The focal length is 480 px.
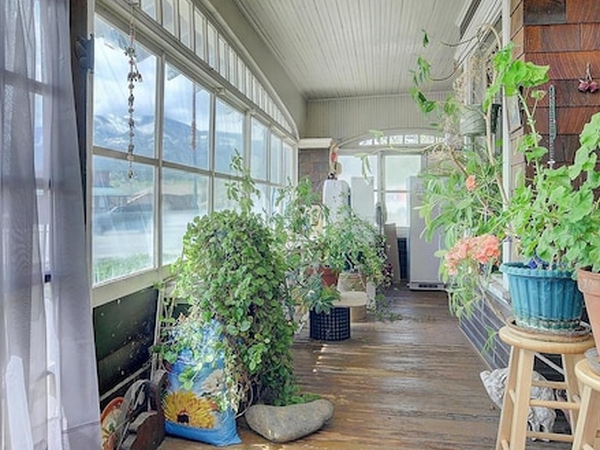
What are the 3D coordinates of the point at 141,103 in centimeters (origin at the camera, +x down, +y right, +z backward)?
(-63, -82, -247)

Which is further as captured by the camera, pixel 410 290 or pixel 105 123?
pixel 410 290

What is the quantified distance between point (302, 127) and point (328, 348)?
4.73 meters

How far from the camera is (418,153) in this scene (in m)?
7.68

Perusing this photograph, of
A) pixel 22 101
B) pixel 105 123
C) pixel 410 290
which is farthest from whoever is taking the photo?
pixel 410 290

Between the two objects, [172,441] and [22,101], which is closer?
[22,101]

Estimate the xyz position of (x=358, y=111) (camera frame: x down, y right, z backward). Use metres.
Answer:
(-1.85, 0.95, -7.95)

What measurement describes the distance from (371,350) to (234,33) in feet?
9.34

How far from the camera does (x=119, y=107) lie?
225 cm

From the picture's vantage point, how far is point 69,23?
1.60 m

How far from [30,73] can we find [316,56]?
4.80m

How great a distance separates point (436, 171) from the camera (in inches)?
95.9

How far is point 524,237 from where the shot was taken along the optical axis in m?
1.60

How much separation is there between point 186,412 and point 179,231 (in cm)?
109

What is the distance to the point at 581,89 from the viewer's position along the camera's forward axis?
2652 mm

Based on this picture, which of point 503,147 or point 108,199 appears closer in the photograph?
point 108,199

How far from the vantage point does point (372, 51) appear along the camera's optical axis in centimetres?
561

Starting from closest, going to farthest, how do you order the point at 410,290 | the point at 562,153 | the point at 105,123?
the point at 105,123 < the point at 562,153 < the point at 410,290

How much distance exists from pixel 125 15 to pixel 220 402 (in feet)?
6.17

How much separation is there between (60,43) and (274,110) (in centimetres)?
453

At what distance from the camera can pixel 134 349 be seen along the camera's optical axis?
2.35 m

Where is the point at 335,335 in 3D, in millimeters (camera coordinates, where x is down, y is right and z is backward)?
(932, 296, -4078)

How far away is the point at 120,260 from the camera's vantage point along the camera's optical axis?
7.52ft
